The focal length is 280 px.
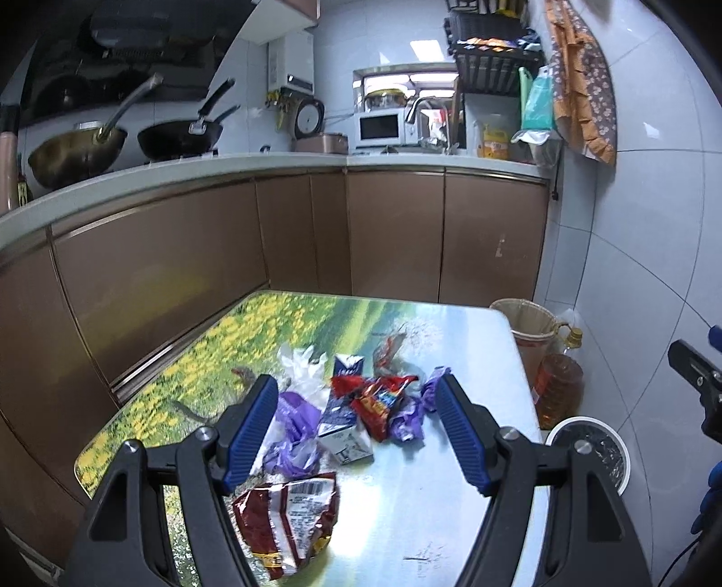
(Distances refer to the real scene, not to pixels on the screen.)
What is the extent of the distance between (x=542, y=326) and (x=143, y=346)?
120.7 cm

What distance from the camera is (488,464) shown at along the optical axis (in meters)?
0.066

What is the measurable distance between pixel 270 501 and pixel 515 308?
1.023 meters

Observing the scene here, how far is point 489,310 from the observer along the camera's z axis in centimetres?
51.9

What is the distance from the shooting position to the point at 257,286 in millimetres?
773

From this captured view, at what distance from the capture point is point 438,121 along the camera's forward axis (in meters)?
1.366

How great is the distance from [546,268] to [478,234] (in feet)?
1.069

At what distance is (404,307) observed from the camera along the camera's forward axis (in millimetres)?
556

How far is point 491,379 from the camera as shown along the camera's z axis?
1.150 feet

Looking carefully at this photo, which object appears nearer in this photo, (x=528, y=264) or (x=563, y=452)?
(x=563, y=452)

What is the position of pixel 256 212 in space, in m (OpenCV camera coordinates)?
(-0.282, -0.254, 0.710)

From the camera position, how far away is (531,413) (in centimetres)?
28.4

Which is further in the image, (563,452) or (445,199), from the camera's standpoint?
(445,199)

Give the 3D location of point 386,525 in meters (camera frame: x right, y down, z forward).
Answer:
(0.026, 0.200, 0.189)

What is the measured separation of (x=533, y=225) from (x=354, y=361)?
103.0 cm

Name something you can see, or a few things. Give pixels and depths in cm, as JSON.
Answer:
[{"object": "low table", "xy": [442, 497], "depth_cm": 21.0}, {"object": "white plastic bag", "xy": [303, 366], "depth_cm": 33.8}, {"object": "dark red snack bag", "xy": [289, 515], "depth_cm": 18.7}]

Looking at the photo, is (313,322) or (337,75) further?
(337,75)

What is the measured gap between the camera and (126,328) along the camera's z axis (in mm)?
399
